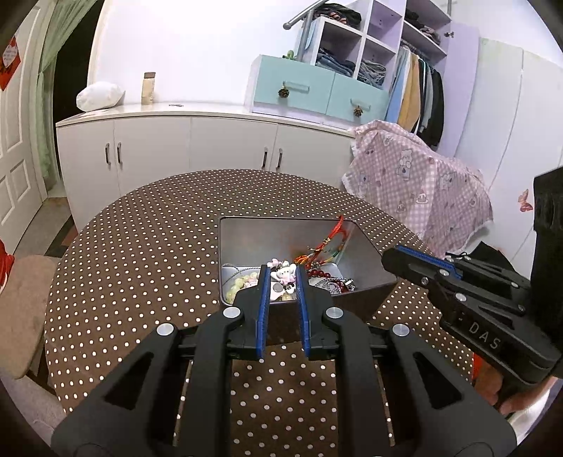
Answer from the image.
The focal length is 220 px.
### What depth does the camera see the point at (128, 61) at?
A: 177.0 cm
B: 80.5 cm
B

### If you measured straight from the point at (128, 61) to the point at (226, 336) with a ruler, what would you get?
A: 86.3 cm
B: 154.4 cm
B

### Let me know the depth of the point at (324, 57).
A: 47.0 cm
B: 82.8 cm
B

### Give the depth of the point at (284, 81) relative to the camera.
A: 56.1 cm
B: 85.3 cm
B

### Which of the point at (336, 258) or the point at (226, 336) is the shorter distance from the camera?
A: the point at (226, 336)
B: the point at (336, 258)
A

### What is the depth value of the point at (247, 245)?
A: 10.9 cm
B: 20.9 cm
B

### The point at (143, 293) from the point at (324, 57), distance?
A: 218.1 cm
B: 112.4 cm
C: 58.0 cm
B

